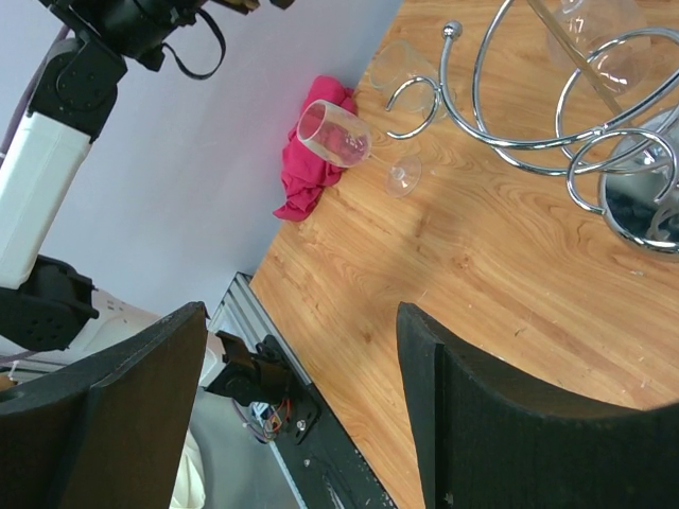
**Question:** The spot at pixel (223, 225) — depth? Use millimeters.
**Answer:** Around 899mm.

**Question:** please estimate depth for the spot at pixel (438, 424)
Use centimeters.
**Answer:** Around 9.9cm.

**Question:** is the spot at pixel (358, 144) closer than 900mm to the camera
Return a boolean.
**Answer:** True

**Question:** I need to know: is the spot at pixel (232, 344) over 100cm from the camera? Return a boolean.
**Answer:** False

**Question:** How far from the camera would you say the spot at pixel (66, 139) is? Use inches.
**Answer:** Around 15.0in.

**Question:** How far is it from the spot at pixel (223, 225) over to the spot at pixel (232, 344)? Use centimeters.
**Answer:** Around 31.6cm.

